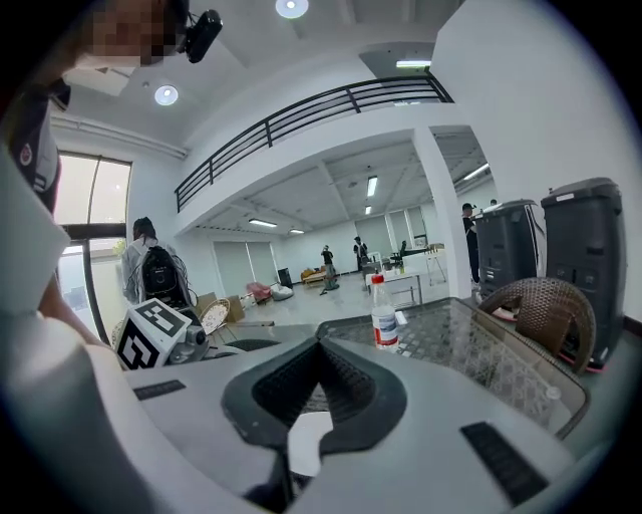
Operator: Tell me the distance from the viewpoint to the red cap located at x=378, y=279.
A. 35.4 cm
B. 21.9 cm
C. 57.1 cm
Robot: A
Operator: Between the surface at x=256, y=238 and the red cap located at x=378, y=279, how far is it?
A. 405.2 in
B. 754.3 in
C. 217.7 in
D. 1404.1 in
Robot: C
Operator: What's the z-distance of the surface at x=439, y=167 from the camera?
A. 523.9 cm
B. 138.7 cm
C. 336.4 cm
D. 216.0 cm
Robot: B
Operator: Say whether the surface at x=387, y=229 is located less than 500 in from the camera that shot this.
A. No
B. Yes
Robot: B
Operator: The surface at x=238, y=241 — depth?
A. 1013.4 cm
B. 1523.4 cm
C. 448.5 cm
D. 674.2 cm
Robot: C
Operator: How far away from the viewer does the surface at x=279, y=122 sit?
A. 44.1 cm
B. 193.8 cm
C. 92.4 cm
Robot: B
